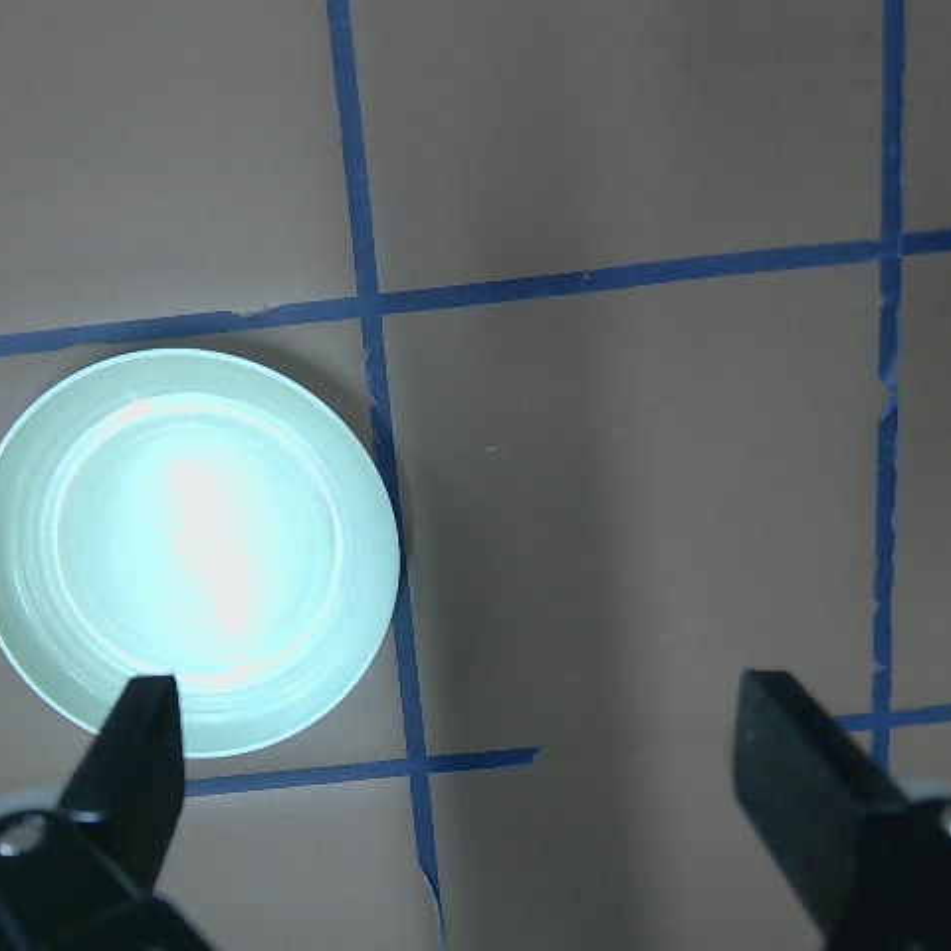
Question: Does reaching the plate near (x=183, y=516) mean moving the hand left or right?
[a] right [b] left
Answer: [b] left

Question: What's the distance from my viewpoint to the plate near (x=183, y=516)?
[a] 44.4 cm [b] 159.3 cm [c] 84.1 cm
Answer: [a] 44.4 cm

